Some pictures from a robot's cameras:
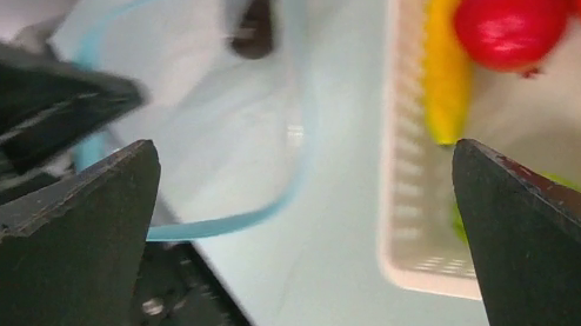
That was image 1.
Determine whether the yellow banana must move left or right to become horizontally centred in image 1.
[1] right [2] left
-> 2
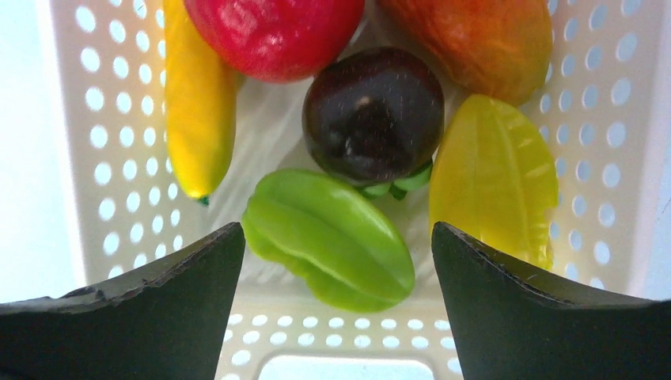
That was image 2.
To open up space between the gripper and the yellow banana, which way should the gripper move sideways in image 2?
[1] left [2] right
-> 2
